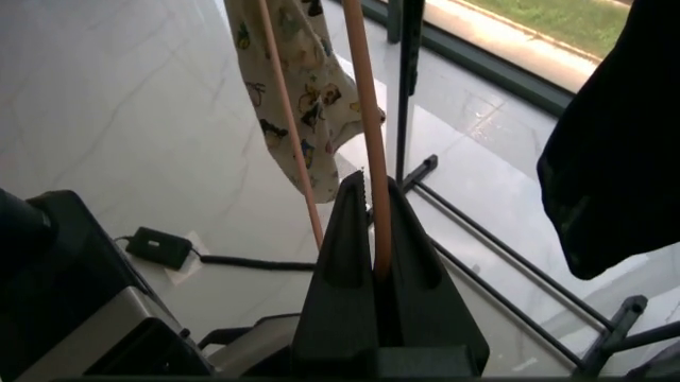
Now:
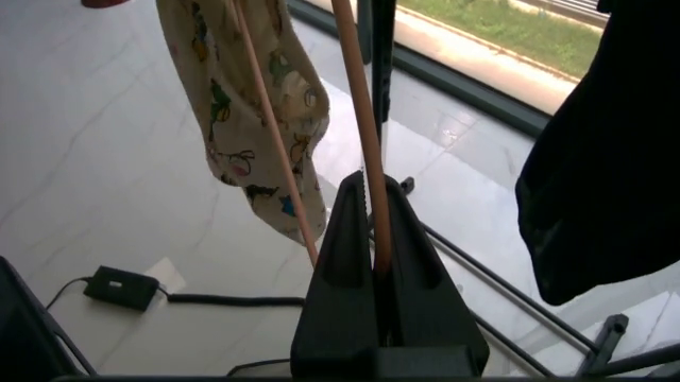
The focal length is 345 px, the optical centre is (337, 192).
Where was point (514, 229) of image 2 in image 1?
[536, 209]
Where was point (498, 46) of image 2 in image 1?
[534, 30]
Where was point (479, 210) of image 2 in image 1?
[502, 189]
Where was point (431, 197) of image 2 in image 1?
[455, 176]
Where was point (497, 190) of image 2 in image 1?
[522, 169]
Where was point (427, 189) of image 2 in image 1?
[451, 167]
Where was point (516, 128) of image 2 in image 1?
[546, 111]
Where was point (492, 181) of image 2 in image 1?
[517, 161]
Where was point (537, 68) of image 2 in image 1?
[575, 54]
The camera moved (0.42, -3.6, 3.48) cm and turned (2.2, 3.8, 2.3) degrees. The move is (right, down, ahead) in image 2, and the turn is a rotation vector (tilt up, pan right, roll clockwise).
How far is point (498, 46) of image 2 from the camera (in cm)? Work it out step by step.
In image 1: (534, 30)
Lens distortion: small
Corrected for the turn = (534, 30) rotated by (-2.2, -3.8, -2.3) degrees = (496, 44)
Disparity in x = 496 - 498 = -2 px, too small to triangulate
Depth by eye ~ 248.2 cm
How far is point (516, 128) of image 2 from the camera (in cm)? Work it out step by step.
In image 1: (546, 111)
Lens distortion: small
Corrected for the turn = (546, 111) rotated by (-2.2, -3.8, -2.3) degrees = (511, 120)
Disparity in y = 120 - 128 = -8 px, too small to triangulate
Depth by eye ~ 97.0 cm
